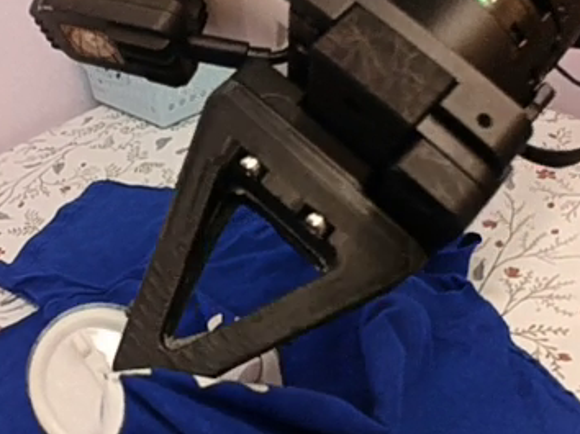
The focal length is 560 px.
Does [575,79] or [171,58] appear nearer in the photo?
[171,58]

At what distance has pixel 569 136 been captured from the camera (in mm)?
499

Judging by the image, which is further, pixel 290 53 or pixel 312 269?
pixel 312 269

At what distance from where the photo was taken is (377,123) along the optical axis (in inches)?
4.49

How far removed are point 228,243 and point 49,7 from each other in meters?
0.260

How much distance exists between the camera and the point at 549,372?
0.260 m

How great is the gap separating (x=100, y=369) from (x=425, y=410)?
0.164m

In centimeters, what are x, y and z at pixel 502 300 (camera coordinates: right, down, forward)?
(13.0, 5.0, 32.3)

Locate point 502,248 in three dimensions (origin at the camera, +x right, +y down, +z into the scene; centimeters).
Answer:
(14.6, 2.1, 36.5)

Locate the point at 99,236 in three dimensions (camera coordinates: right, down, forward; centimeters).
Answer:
(-15.3, 1.5, 42.9)

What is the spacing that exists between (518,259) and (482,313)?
8.4cm

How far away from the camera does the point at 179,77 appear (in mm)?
170

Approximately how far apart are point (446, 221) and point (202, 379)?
0.070m

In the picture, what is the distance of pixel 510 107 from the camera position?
0.345 ft

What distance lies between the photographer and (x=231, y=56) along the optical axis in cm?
16.2

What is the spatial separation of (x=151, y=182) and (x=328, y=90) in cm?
41.4

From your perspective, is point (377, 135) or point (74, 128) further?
point (74, 128)

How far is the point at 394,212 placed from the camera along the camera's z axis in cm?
12.5

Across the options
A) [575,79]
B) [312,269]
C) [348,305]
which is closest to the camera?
[348,305]

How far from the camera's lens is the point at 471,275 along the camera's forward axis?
0.347m

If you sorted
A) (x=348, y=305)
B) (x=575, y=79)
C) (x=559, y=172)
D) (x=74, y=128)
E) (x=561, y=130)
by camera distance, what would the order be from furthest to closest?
(x=74, y=128) → (x=575, y=79) → (x=561, y=130) → (x=559, y=172) → (x=348, y=305)

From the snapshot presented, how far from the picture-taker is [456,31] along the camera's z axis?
13.6 cm

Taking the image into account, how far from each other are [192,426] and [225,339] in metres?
0.023
